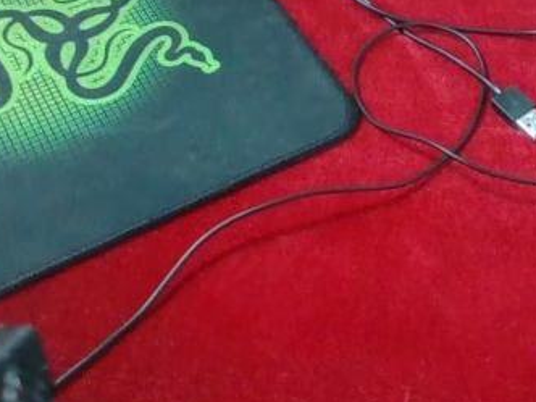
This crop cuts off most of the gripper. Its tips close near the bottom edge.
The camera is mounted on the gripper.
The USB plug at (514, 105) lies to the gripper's right.
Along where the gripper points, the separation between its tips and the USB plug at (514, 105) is 336 millimeters.
